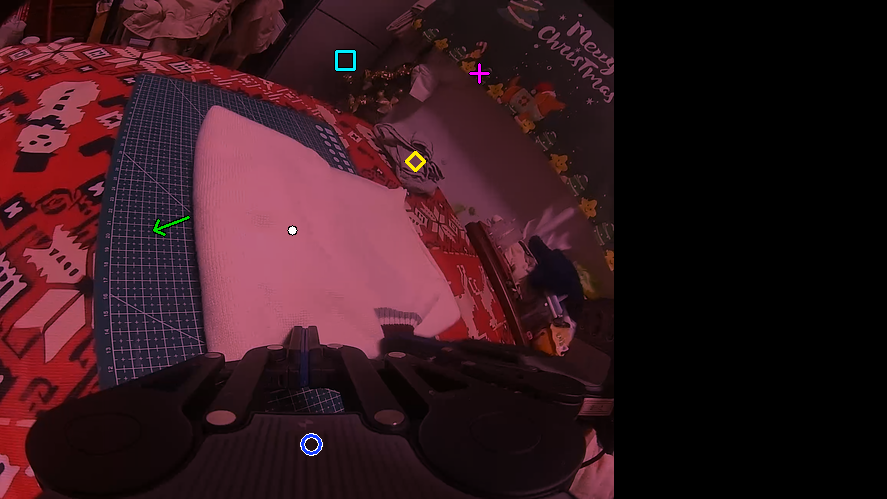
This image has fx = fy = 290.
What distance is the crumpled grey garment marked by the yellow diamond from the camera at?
18.3 inches
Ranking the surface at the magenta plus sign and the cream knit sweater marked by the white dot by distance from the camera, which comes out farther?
the surface at the magenta plus sign
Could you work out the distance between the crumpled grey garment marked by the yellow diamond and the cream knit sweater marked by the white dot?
14.9 inches
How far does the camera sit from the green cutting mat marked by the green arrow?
6.6 inches
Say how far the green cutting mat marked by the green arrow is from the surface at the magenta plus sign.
49.9 inches
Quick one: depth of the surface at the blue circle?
2.1 inches
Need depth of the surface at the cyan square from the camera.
51.9 inches
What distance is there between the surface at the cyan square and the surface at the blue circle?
70.2 inches
